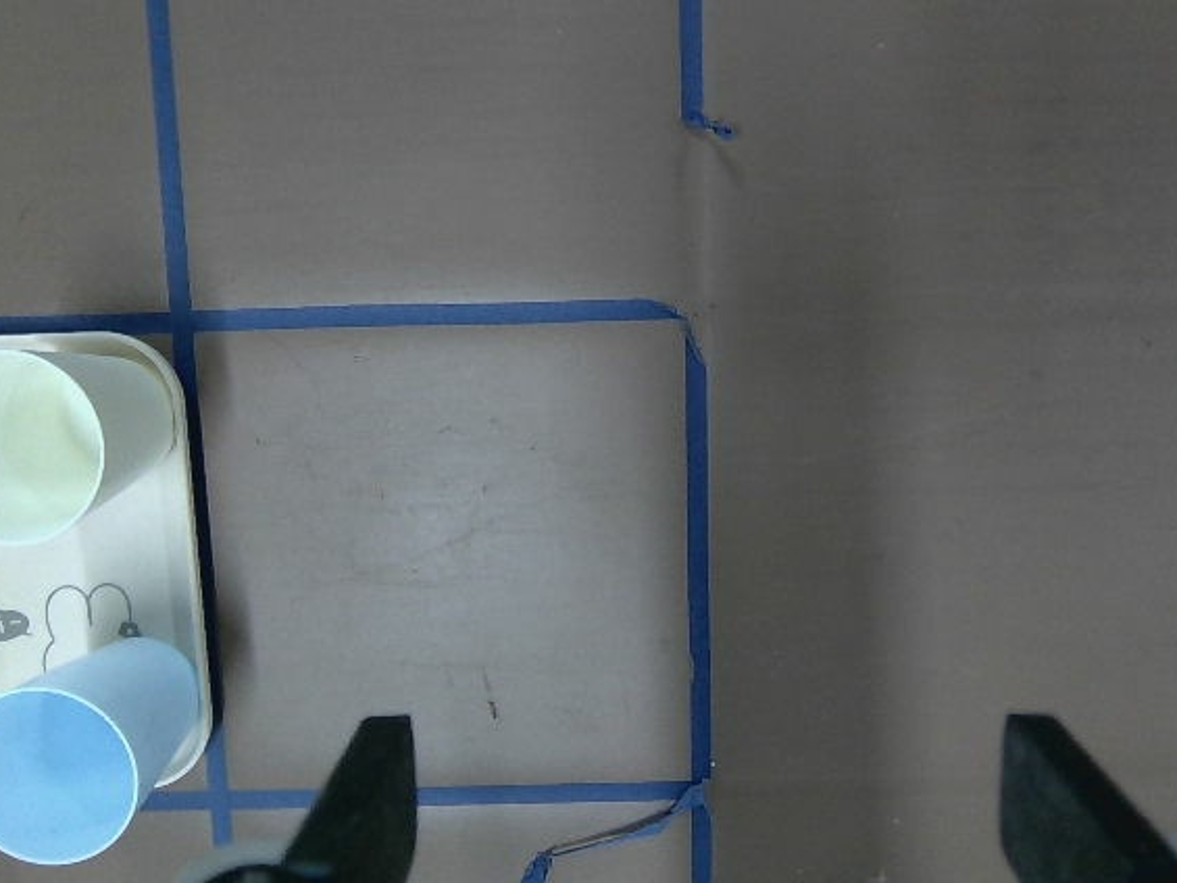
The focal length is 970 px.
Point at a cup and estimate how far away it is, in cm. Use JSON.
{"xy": [76, 746], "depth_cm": 45.1}
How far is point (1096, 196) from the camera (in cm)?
44.4
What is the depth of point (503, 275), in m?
0.448
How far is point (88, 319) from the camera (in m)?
0.453
